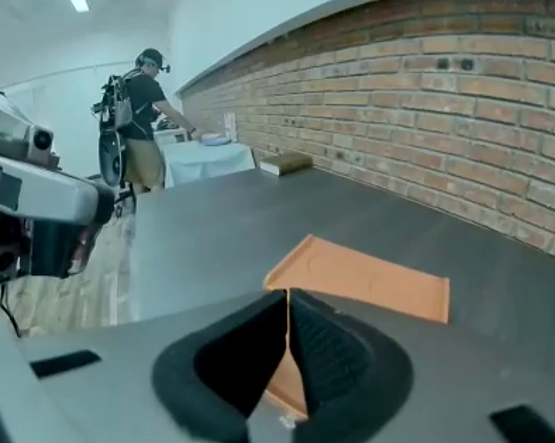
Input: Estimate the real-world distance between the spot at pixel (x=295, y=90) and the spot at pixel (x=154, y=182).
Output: 131cm
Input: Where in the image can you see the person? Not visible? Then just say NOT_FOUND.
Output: (x=134, y=127)
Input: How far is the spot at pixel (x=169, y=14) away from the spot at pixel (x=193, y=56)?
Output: 219cm
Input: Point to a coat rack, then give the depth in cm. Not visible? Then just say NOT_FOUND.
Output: NOT_FOUND
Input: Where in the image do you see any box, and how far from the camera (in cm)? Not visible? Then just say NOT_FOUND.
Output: (x=371, y=280), 30cm
